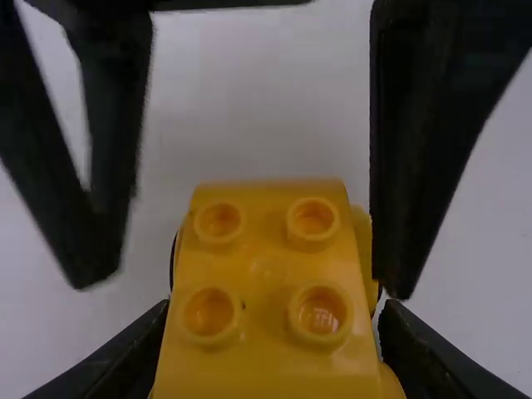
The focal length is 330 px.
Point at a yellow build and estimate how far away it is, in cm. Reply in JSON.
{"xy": [264, 273], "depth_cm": 5.9}
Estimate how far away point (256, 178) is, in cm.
14.4
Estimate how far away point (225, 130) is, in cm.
16.5
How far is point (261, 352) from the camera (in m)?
0.052
